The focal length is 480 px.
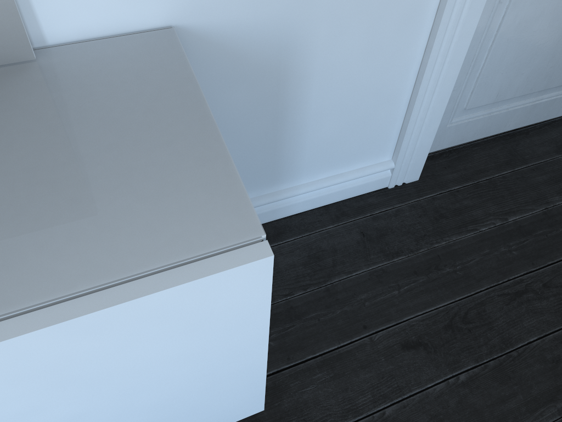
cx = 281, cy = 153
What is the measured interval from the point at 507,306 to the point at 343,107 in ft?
2.39

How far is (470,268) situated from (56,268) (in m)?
8.91

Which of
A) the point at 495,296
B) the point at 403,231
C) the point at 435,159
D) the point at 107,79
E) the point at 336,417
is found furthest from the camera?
the point at 107,79

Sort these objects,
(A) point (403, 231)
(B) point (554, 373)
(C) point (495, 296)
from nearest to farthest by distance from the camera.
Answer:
(B) point (554, 373) → (C) point (495, 296) → (A) point (403, 231)

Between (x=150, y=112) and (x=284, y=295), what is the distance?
30.4 ft

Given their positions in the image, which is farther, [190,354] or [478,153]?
[478,153]

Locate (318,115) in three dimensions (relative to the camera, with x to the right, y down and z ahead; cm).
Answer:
(10, -10, 130)

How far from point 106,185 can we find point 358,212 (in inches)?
349

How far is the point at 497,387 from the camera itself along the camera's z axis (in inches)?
47.6

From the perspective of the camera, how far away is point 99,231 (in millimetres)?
9378

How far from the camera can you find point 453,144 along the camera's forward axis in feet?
5.79

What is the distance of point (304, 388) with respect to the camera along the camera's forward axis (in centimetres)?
119

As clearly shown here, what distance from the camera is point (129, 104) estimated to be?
9.93m

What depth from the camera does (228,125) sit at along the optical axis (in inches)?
47.3

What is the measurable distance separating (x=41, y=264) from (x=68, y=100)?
3071mm

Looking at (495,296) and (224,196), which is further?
(224,196)

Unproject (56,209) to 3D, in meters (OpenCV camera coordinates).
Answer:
(-4.20, 1.04, 9.06)

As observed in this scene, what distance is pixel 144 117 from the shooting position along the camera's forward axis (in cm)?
1006

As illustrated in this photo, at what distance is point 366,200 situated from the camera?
63.4 inches

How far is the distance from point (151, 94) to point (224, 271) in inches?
394

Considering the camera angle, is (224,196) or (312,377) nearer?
(312,377)

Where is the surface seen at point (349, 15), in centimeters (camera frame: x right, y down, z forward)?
(16, -32, 111)

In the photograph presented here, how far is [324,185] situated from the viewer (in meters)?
1.50
